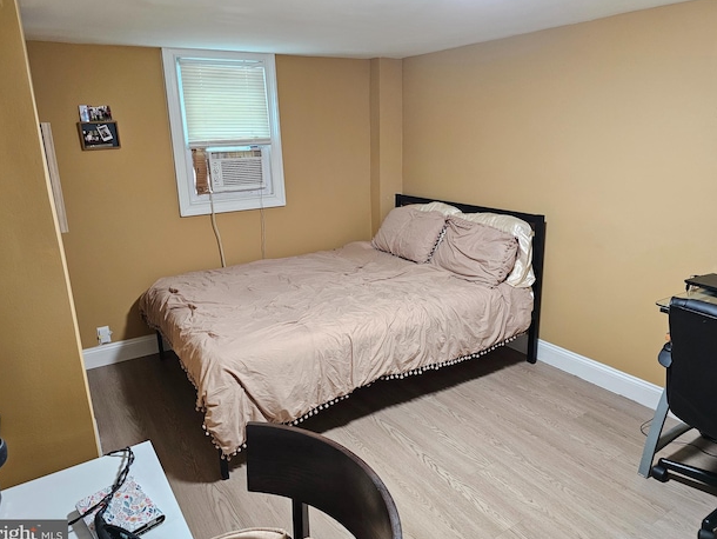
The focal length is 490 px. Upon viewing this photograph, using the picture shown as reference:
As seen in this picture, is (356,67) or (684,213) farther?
(356,67)

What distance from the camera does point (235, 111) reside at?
12.1 ft

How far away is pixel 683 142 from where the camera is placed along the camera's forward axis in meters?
2.49

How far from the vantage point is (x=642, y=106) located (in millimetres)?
2628

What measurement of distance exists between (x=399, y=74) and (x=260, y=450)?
3.66 meters

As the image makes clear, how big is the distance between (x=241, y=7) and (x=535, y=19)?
1563 mm

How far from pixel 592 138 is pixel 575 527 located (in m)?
2.06

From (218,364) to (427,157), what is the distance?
2587 mm

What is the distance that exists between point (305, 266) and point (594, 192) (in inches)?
77.8

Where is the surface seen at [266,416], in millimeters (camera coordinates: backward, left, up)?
(-2332, 438, -693)

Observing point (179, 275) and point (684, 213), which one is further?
point (179, 275)

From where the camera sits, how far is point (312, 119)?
13.1 feet

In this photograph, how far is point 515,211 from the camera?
342cm

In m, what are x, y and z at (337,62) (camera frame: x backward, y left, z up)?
(-4.01, 0.17, 1.68)

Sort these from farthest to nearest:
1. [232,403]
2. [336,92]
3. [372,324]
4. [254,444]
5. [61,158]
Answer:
[336,92] > [61,158] > [372,324] > [232,403] > [254,444]

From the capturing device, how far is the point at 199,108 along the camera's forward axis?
354 cm

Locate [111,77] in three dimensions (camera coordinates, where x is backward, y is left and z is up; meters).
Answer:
(-3.19, 1.61, 1.25)

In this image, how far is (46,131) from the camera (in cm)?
288

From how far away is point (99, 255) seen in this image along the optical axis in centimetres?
336

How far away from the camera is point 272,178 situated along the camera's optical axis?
391 cm

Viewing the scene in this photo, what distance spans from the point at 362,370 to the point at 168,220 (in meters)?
1.92

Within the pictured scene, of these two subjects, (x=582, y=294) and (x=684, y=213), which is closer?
(x=684, y=213)

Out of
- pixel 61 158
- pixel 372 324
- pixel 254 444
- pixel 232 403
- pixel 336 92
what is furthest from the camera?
pixel 336 92
